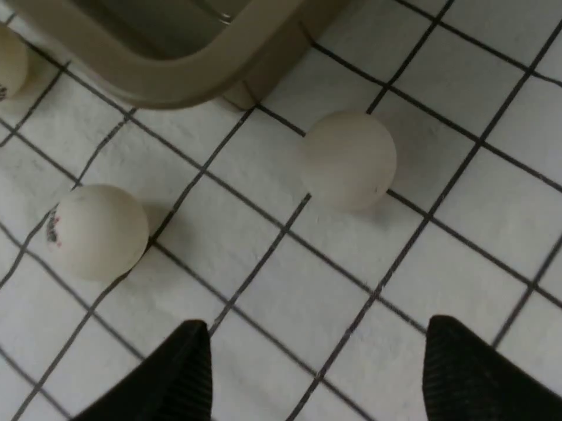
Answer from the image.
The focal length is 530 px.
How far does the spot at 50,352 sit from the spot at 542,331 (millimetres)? 208 millimetres.
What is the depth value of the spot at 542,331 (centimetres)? 20.7 centimetres.
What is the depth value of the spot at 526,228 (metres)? 0.219 metres.
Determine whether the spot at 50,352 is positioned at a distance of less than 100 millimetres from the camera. No.
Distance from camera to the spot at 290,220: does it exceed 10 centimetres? Yes.
